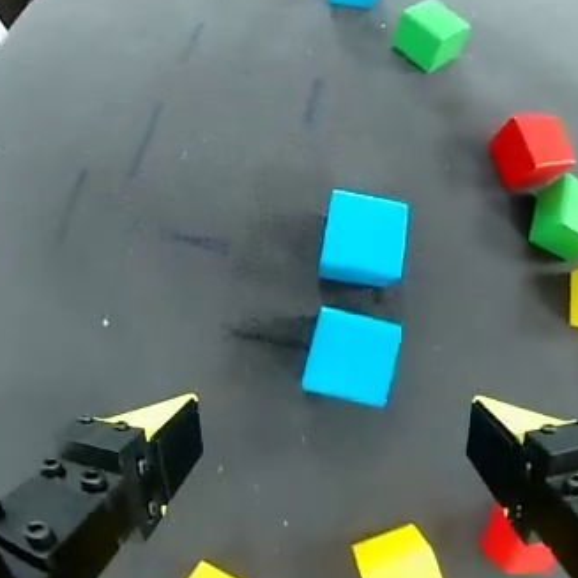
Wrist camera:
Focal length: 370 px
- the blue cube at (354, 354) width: 31 millimetres
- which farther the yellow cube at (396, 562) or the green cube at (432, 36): the green cube
